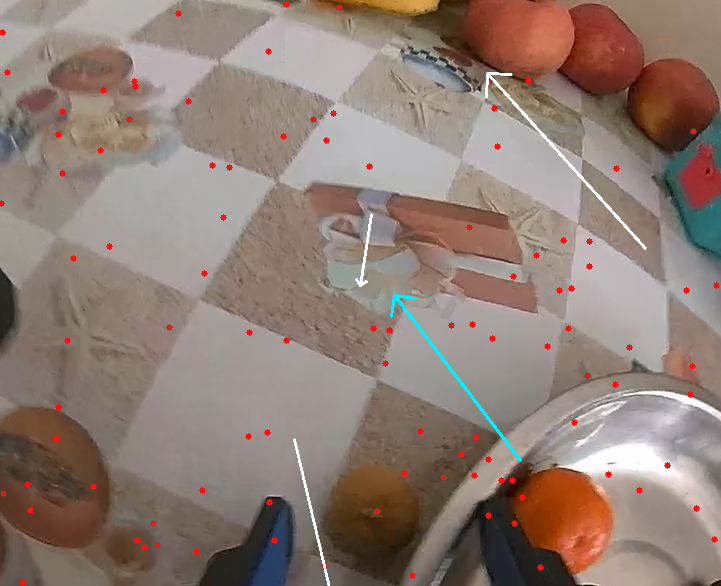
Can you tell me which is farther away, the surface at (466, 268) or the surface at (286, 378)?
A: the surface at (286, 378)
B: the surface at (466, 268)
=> B
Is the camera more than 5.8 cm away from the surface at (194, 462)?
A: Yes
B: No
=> A
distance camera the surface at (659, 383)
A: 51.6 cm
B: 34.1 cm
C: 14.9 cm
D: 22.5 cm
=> C
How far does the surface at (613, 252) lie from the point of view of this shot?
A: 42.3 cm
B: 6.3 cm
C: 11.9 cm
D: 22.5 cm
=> D
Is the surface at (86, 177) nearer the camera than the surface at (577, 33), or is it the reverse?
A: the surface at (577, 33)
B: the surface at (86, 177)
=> B
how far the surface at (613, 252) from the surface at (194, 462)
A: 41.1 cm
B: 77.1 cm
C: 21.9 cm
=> C
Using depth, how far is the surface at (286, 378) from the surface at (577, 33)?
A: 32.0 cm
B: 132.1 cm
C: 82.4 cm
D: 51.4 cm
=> A
